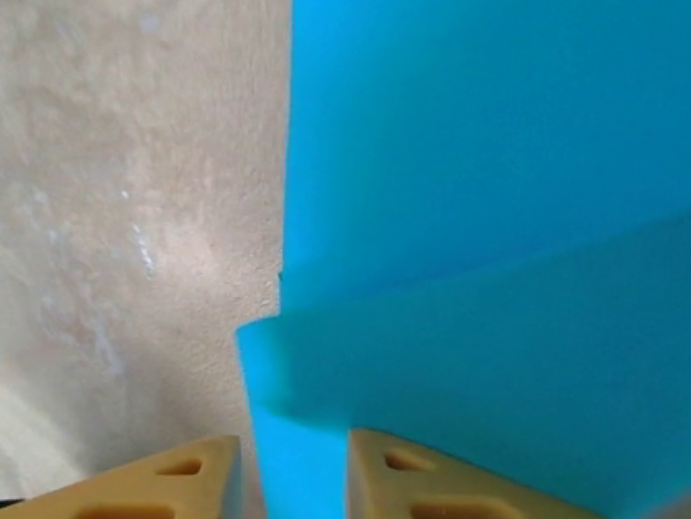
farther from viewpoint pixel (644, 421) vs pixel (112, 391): pixel (112, 391)
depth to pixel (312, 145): 8.6 centimetres
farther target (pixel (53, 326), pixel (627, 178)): pixel (53, 326)
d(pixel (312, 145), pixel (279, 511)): 7.8 centimetres
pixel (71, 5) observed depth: 10.9 centimetres
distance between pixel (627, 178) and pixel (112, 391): 14.2 centimetres
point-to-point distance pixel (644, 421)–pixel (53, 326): 15.1 centimetres
